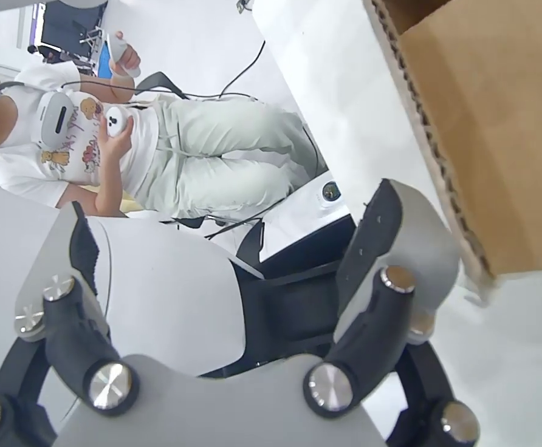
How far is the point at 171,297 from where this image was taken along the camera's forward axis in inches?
12.05

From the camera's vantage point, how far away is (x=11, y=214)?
0.221 meters

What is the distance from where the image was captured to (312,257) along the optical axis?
2.495 ft

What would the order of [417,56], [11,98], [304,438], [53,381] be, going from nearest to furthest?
[304,438] → [417,56] → [53,381] → [11,98]

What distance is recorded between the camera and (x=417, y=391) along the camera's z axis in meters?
0.082

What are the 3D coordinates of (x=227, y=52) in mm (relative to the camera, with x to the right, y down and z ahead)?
(-293, -1109, 1768)

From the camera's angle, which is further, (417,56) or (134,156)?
(134,156)

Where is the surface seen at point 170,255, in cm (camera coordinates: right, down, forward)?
(-12.1, 4.0, 33.4)

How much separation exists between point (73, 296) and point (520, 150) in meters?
0.166

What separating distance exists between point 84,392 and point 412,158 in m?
0.344

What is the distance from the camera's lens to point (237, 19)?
1.692 m

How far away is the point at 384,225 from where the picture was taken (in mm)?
95

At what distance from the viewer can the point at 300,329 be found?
680mm

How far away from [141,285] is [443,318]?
0.295 meters

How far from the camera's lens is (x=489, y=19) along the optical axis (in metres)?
0.119

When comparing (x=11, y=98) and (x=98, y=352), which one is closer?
(x=98, y=352)

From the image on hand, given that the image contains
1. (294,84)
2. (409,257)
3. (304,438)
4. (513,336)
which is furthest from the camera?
(294,84)

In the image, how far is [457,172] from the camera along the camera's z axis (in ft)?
0.454

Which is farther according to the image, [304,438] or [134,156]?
[134,156]

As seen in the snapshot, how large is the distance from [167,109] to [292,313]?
68.3cm

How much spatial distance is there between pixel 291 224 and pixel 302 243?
0.074 meters

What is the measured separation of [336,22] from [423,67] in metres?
0.332

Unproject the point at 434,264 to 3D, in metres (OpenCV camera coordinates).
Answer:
(0.044, 0.011, 0.086)
